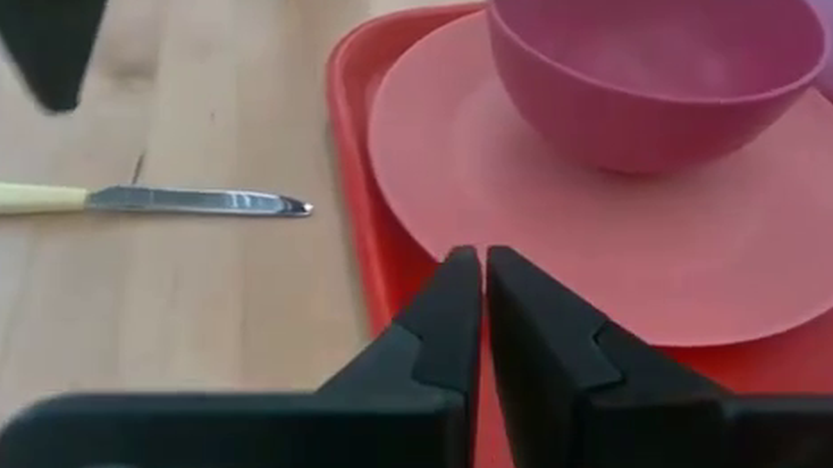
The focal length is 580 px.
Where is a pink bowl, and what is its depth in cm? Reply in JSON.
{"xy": [649, 41], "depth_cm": 31.5}
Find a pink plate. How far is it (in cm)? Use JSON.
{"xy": [721, 265], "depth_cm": 25.7}
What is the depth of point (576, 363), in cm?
6.6
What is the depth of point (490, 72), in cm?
34.6
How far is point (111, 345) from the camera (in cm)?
23.2
